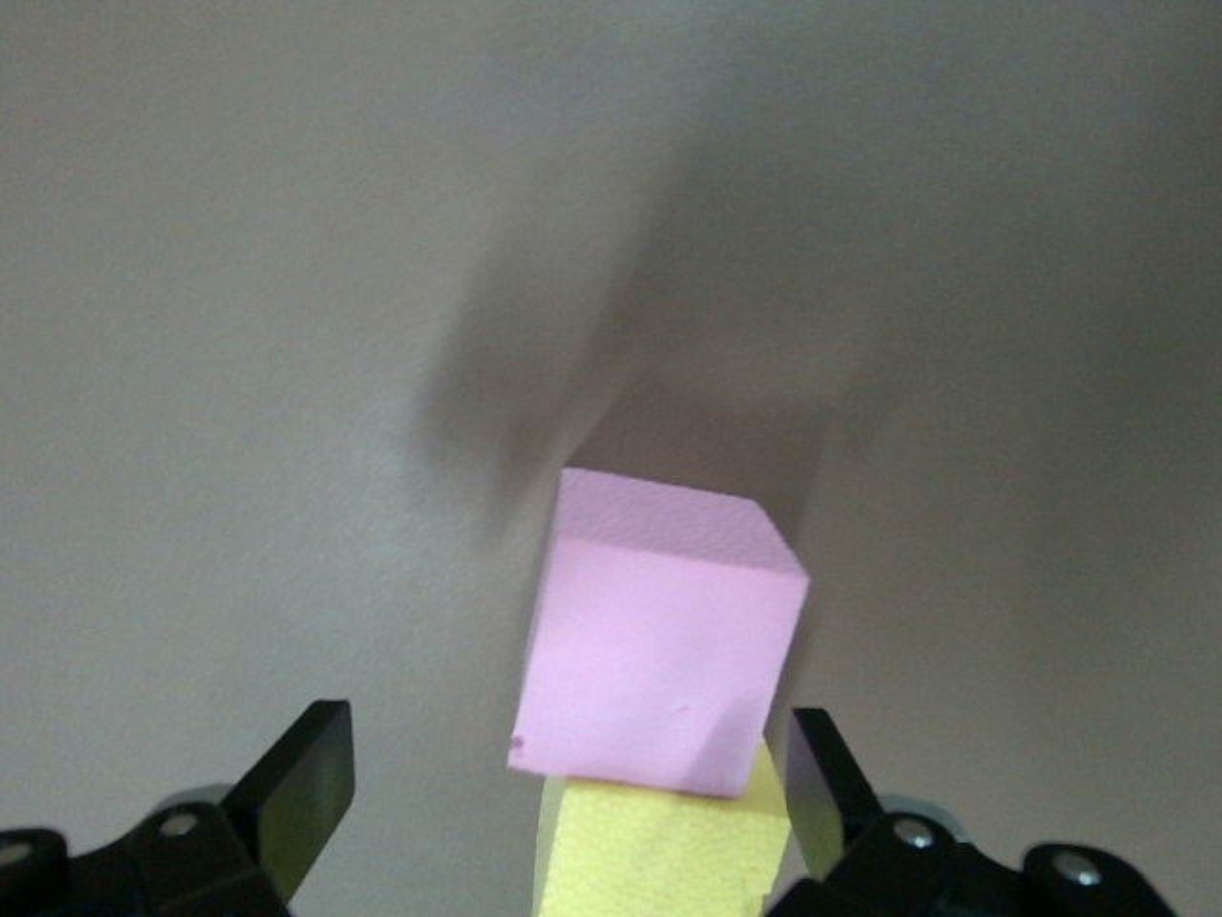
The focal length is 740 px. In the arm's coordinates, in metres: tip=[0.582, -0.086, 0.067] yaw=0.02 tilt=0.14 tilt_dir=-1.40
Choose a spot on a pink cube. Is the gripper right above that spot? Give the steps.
Pink cube: at (653, 633)
Spot straight below the gripper: (572, 713)
Gap right in the picture ≈ 0.019 m
Gap up in the picture ≈ 0.021 m
Picture right, in the arm's axes = (cos(yaw), sin(yaw)) = (cos(0.02), sin(0.02)) = (1.000, 0.020)
Picture up, in the arm's axes = (-sin(yaw), cos(yaw)) = (-0.020, 1.000)
Move = gap right · picture right + gap up · picture up = 0.019 · (1.000, 0.020) + 0.021 · (-0.020, 1.000) = (0.019, 0.021) m
New position = tip + move = (0.582, -0.086) + (0.019, 0.021) = (0.601, -0.065) m
Length of the move = √(0.019² + 0.021²) = 0.028 m
Lined up (within 0.02 m)? 0.028 ≥ 0.02, so no
